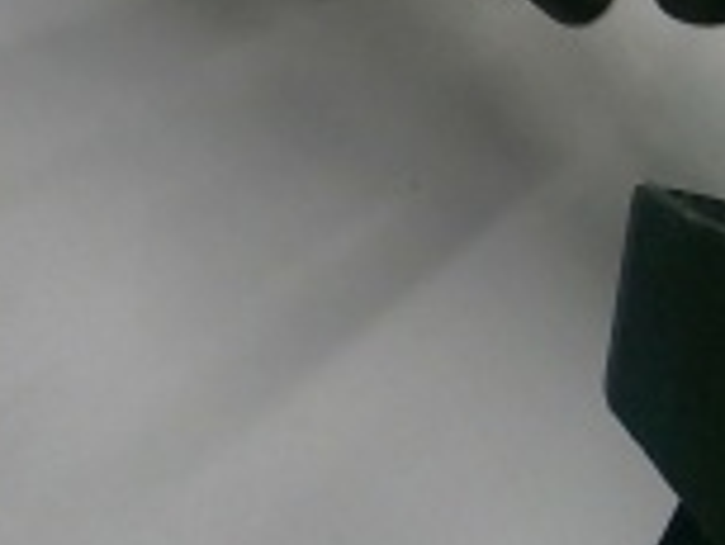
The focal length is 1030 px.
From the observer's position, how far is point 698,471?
0.10 metres

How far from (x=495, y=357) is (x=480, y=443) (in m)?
0.03

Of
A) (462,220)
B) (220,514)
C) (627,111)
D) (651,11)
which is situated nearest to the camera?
(220,514)

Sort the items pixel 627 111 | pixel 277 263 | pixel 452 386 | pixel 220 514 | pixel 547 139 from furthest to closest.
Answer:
pixel 627 111 → pixel 547 139 → pixel 452 386 → pixel 277 263 → pixel 220 514

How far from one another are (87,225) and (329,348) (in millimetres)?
63

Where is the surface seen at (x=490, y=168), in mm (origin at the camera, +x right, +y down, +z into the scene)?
(34, -30, 298)

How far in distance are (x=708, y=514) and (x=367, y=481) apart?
0.14 meters

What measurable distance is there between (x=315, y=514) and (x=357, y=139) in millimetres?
97

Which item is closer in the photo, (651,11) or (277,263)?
(277,263)

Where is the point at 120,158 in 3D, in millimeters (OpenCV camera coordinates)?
(-51, -24, 209)

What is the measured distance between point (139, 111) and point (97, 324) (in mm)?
51

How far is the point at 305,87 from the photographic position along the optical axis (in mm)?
256

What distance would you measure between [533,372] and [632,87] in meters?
0.14

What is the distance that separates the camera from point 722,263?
9.4 cm

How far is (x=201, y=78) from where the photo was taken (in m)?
0.23

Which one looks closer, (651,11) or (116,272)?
(116,272)

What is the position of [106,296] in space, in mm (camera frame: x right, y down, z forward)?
(-50, 5, 196)

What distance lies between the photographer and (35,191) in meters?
0.19

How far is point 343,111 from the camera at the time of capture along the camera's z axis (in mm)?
263

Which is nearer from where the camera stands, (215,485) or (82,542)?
(82,542)

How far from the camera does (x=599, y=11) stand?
0.22m

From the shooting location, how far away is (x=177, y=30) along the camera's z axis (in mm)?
232

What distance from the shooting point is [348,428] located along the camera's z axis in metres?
0.23
